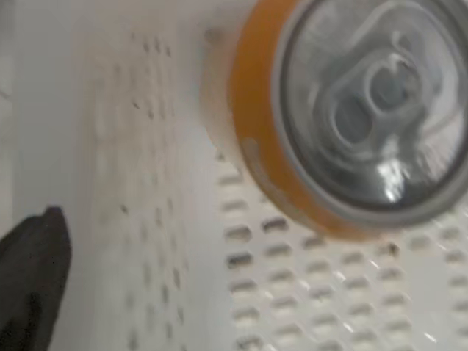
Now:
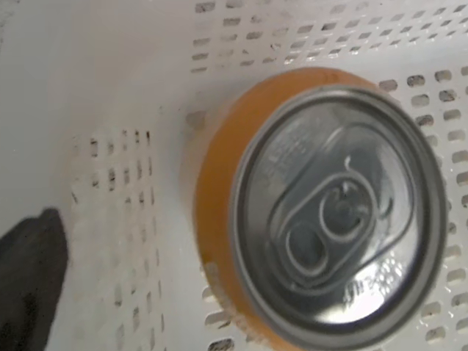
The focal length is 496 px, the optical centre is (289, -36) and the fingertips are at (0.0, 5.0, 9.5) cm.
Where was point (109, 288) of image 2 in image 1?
[127, 198]
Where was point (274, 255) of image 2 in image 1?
[319, 129]
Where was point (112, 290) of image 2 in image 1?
[128, 201]
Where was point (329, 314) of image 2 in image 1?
[375, 191]
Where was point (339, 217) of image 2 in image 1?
[386, 94]
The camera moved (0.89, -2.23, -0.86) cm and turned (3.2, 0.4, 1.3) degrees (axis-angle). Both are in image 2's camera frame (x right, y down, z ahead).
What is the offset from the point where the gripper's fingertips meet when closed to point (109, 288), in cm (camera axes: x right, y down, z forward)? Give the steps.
Same point in image 1: (127, 198)
Lens distortion: small, but non-square pixels can throw off triangulation
Estimated depth: about 14.8 cm
Right of the camera: about -5.4 cm
Down from the camera: about 9.1 cm
Offset = (right, down, depth) - fingertips = (-5.4, 9.1, 14.8) - (0.0, 5.0, 9.5) = (-5.4, 4.1, 5.3) cm
Would the fingertips close on that exact spot? no
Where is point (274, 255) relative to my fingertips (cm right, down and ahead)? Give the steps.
Same point in image 1: (319, 129)
Lens distortion: small, but non-square pixels can throw off triangulation
Estimated depth: about 10.8 cm
Right of the camera: about -0.3 cm
Down from the camera: about 5.9 cm
Offset = (right, down, depth) - fingertips = (-0.3, 5.9, 10.8) - (0.0, 5.0, 9.5) = (-0.3, 0.9, 1.3) cm
Would the fingertips close on that exact spot? maybe
